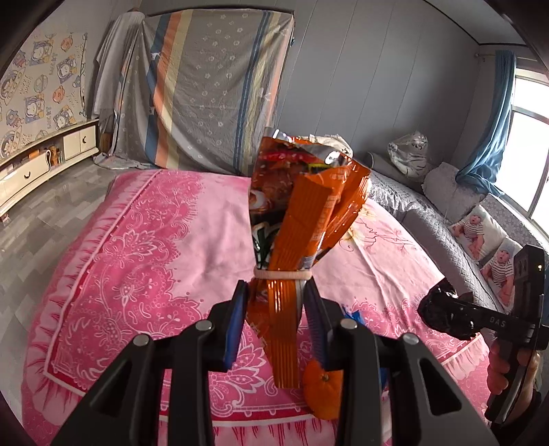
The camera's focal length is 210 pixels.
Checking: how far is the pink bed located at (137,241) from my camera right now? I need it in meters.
0.251 m
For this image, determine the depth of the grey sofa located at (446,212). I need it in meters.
1.457 m
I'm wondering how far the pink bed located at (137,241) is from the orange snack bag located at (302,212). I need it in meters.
0.261 m
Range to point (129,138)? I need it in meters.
1.620 m
